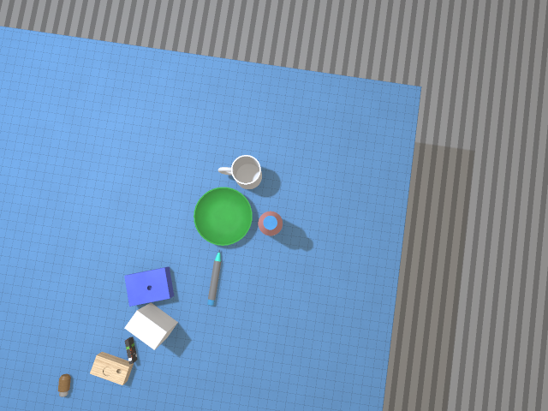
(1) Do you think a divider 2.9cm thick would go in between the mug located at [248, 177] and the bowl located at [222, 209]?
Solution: No.
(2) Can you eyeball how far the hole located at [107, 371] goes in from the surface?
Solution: Roughly 0.3cm.
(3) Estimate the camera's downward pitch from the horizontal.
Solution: Roughly 85°.
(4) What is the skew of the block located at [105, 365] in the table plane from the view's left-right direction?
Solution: Roughly 19°.
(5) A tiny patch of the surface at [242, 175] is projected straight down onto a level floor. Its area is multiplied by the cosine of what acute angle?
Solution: Roughly 0°.
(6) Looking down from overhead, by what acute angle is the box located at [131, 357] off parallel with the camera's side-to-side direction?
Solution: Roughly 76°.
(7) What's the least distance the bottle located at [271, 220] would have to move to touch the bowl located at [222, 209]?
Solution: Roughly 2.0cm.
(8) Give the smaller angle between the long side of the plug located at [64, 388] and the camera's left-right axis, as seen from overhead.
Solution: Roughly 87°.
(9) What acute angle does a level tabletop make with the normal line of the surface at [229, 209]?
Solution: Roughly 90°.
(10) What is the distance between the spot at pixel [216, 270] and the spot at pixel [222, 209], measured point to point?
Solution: Roughly 15.4cm.
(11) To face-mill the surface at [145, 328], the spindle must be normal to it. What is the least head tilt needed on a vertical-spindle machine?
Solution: Roughly 0°.
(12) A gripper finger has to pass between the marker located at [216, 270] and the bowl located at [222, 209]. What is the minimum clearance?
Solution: Roughly 2.2cm.
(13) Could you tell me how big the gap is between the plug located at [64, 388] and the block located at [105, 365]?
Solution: Roughly 5.8cm.
